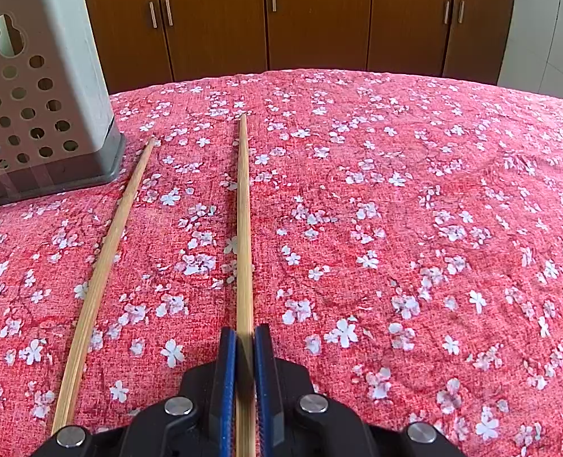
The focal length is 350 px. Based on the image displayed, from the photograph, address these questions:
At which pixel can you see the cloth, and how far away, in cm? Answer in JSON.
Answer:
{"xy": [473, 251], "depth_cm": 15.9}

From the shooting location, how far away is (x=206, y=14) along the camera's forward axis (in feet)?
3.568

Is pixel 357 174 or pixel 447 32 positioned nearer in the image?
pixel 357 174

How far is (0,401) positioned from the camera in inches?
3.81

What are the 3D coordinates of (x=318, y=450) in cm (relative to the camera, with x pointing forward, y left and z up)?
(6.5, -0.9, -4.8)

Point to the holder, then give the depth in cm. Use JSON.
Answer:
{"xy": [14, 87], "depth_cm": 13.6}

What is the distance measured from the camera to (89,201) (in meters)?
0.181

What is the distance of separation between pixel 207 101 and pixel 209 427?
0.250 m

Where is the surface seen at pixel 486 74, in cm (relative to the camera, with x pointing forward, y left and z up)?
(140.3, -103.6, 77.4)

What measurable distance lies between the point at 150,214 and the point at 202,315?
0.069 metres

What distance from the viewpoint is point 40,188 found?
18.8 cm

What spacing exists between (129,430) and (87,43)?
0.650ft

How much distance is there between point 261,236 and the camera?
0.165 m

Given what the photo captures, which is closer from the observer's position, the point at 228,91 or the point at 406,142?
the point at 406,142

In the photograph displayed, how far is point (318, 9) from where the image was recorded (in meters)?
1.138

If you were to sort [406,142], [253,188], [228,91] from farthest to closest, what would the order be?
1. [228,91]
2. [406,142]
3. [253,188]

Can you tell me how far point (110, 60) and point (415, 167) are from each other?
4.347 feet

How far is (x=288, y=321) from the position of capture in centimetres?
13.3

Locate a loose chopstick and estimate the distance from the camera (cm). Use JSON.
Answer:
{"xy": [100, 279], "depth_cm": 14.3}

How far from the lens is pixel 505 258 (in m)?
0.156
